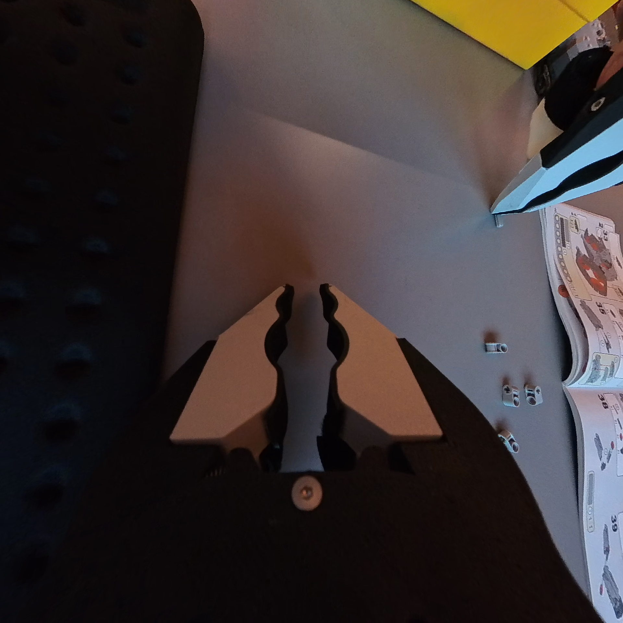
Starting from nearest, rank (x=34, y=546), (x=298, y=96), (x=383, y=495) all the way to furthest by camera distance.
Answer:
(x=383, y=495) → (x=34, y=546) → (x=298, y=96)

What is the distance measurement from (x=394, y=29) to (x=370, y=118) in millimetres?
99

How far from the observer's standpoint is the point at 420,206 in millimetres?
203

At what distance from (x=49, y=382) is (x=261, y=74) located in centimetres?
20.6

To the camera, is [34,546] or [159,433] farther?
[34,546]

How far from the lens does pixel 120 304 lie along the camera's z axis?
108 mm

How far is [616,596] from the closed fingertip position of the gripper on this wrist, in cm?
35.2

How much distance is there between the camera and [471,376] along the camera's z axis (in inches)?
7.69

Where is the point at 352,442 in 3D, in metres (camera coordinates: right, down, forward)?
(0.011, 0.037, 0.073)

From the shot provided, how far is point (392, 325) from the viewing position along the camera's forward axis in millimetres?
178

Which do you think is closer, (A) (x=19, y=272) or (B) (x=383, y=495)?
(B) (x=383, y=495)

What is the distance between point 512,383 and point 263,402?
0.733ft

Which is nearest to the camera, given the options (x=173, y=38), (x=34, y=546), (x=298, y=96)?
(x=34, y=546)

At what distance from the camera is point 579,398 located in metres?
0.23

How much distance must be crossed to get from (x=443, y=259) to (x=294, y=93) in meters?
0.16

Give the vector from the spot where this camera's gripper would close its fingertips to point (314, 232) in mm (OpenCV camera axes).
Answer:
(4, -37, 15)

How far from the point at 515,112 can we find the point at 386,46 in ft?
0.51

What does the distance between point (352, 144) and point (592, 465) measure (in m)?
0.32

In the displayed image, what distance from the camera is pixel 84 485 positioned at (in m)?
0.10

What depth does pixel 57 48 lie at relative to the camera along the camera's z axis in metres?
0.11

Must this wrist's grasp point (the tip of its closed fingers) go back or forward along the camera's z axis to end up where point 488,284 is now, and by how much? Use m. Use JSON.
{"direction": "forward", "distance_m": 0.064}

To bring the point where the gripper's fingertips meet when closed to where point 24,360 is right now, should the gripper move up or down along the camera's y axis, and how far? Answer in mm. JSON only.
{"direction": "down", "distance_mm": 31}

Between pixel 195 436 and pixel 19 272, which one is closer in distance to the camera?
pixel 195 436

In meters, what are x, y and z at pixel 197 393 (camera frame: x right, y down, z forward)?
(-0.033, 0.023, 0.075)

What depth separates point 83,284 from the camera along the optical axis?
105 mm

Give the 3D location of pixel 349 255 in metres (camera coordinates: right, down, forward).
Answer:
(0.025, -0.038, 0.174)

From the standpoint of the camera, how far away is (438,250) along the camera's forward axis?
0.20 m
